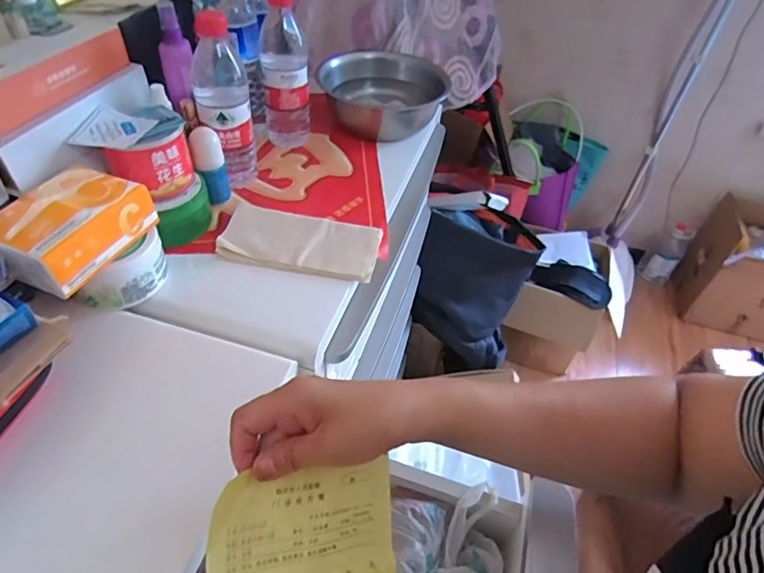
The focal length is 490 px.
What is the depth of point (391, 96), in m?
0.744
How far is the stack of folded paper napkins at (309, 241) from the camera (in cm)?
57.9
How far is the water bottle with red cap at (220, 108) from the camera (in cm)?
59.0
